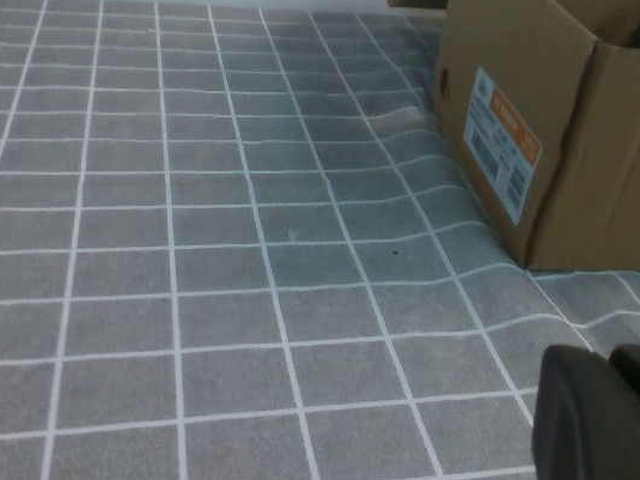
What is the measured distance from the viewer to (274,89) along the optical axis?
0.550 m

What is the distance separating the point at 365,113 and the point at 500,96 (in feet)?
0.433

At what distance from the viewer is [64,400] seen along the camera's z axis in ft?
0.938

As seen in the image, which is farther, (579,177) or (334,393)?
(579,177)

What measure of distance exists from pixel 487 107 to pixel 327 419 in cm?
23.5

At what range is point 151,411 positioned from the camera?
28.6 cm

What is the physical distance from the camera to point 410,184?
0.450 m

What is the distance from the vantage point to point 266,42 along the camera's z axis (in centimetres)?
62.7

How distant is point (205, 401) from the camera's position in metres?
0.292

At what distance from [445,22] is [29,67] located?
0.989 feet

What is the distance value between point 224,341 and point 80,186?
0.150m

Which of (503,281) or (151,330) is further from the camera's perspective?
(503,281)

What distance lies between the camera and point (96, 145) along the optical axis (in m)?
0.453

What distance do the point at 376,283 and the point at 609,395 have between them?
27.5cm

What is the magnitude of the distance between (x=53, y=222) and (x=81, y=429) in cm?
14.2

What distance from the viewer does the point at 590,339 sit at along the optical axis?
347 millimetres

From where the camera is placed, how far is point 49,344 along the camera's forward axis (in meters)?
0.310

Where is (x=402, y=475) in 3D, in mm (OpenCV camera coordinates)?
(31, 89, 272)

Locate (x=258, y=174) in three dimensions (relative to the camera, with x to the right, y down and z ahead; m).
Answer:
(-0.037, -0.040, 0.445)

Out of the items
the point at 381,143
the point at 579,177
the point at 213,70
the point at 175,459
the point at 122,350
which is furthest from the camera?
the point at 213,70

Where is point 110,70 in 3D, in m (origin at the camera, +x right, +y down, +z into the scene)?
(-0.156, -0.127, 0.547)

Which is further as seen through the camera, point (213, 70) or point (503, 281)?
point (213, 70)

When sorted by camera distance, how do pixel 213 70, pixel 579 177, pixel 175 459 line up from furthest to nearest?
pixel 213 70, pixel 579 177, pixel 175 459
